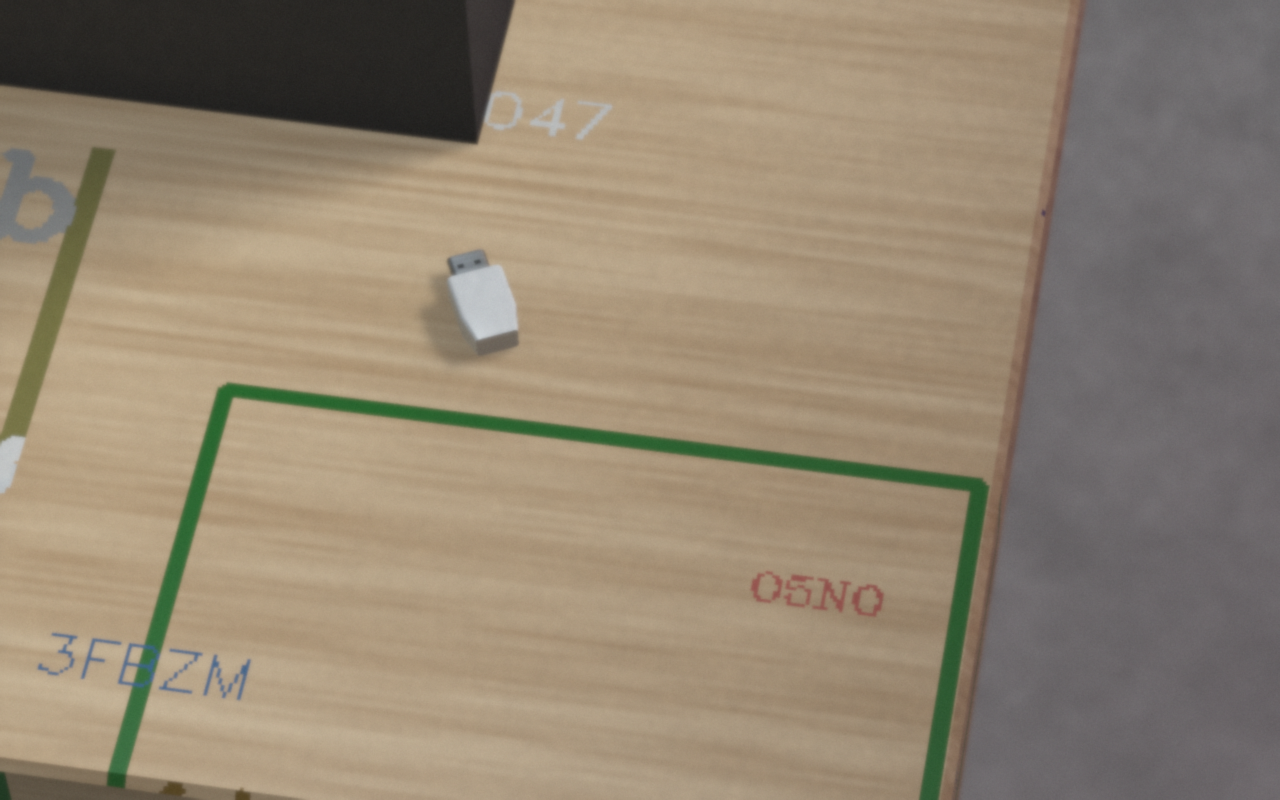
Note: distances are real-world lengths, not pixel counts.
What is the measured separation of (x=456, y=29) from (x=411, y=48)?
0.50 inches

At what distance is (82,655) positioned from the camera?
926 millimetres

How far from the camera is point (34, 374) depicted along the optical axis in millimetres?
968

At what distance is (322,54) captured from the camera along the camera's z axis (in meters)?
0.987

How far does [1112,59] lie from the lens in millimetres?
2043

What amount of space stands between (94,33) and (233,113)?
1.38 inches

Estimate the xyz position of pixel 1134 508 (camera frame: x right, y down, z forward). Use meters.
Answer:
(0.200, 0.044, 1.900)

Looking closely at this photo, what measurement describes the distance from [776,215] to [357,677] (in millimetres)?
142

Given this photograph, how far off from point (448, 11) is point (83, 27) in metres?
0.082

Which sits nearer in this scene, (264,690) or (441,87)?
(264,690)

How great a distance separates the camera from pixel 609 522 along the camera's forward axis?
94.2 centimetres

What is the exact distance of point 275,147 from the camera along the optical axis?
3.290 feet

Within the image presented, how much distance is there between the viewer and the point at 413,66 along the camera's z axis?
0.985 m

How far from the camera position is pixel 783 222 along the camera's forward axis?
987 mm

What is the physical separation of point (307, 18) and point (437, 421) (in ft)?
0.298

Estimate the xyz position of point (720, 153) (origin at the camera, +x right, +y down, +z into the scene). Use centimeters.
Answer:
(1.7, -5.2, 99.8)

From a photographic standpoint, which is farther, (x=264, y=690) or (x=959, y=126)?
(x=959, y=126)

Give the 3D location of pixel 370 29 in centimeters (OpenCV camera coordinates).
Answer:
(-5.6, -7.7, 97.7)

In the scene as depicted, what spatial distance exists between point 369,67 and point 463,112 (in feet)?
0.074

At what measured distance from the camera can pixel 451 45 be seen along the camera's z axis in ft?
3.205

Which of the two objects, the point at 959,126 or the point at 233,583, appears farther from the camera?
the point at 959,126
